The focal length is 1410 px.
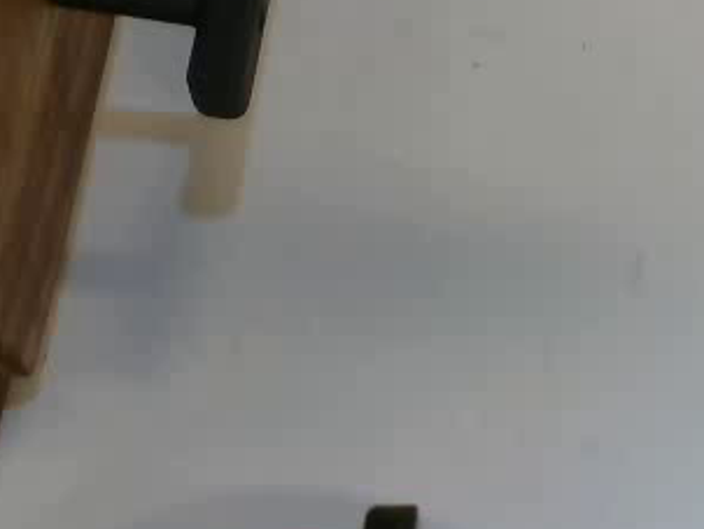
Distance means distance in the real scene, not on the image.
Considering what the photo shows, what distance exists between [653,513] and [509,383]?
0.179ft

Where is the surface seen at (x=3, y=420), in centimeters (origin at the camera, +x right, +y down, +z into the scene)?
(-9.9, 4.5, 41.4)

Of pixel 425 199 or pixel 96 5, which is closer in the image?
pixel 96 5

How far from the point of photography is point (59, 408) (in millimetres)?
413

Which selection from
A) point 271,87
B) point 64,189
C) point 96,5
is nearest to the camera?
point 96,5

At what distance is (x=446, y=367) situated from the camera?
1.327 feet

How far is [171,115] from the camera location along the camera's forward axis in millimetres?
443

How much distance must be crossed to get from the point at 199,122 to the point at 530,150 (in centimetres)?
10.2

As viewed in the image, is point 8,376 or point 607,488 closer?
point 607,488

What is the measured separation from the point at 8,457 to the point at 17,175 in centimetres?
8.6

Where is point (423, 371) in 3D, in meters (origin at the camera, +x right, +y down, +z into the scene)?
(0.020, 0.031, 0.405)

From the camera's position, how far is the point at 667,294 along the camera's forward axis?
404 millimetres

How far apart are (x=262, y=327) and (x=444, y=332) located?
5.3cm

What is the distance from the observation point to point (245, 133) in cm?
43.8

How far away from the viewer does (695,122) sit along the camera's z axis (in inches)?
16.62

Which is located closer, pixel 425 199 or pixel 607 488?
pixel 607 488

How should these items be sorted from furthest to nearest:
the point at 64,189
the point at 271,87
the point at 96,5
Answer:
the point at 271,87 → the point at 64,189 → the point at 96,5

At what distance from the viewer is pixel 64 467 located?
0.407 meters

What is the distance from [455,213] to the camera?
42.1cm

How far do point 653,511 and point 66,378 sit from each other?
172 millimetres

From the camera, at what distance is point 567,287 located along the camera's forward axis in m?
0.409

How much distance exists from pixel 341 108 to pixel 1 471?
0.146 metres

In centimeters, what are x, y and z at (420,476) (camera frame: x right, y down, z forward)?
(1.9, 6.0, 39.4)
